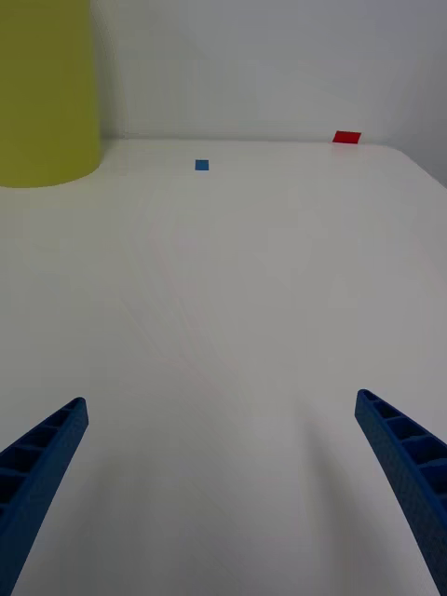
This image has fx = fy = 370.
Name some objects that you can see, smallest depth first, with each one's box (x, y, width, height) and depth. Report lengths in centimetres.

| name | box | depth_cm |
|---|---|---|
| yellow cylinder | [0, 0, 101, 187] | 40.6 |
| blue square | [196, 159, 14, 12] | 51.4 |
| red square | [332, 130, 29, 14] | 61.4 |

